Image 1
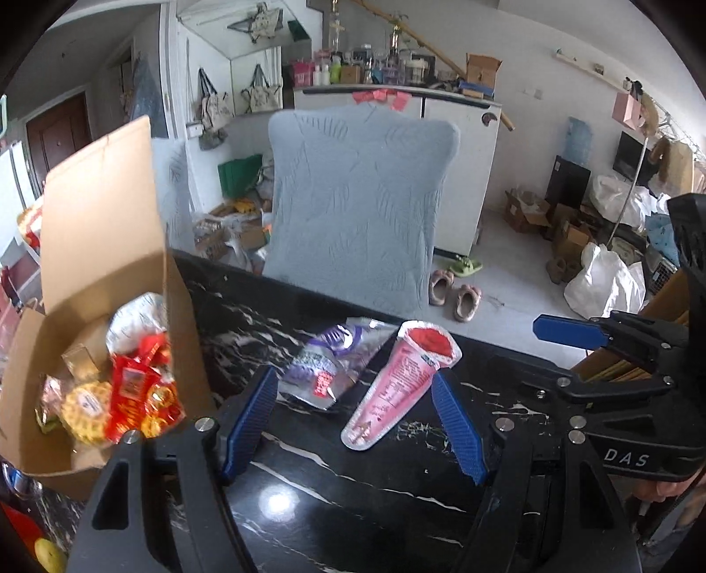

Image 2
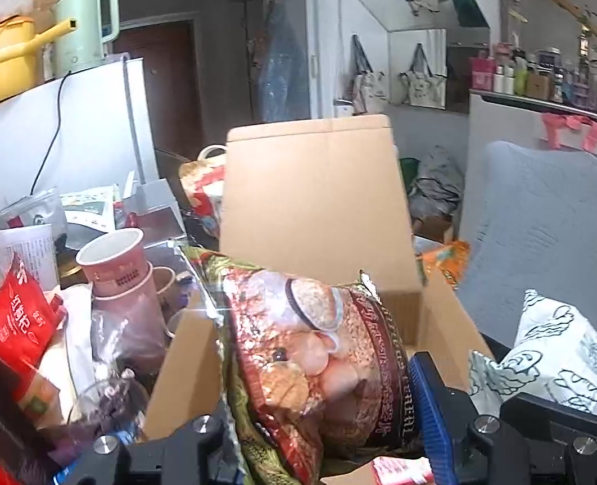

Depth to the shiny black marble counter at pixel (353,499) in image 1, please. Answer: 0.170 meters from the camera.
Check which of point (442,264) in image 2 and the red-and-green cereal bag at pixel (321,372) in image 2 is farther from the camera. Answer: Point (442,264) in image 2, it's more distant.
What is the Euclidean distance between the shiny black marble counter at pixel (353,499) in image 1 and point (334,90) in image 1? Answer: roughly 1.663 meters
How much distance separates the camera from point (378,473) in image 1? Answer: Around 0.186 meters.
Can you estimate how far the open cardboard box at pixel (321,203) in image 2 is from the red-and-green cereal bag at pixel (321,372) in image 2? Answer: About 0.341 meters apart.
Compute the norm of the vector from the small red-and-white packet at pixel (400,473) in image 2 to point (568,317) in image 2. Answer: About 0.220 meters.
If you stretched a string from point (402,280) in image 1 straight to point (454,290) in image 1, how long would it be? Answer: Around 0.939 meters.
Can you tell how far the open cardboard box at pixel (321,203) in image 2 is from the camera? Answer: Approximately 0.413 meters.
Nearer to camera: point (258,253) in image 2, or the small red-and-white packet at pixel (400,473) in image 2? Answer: the small red-and-white packet at pixel (400,473) in image 2
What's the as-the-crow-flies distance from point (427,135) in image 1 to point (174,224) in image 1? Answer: Roughly 0.577 meters.
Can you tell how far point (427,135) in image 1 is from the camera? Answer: It's about 0.472 meters away.
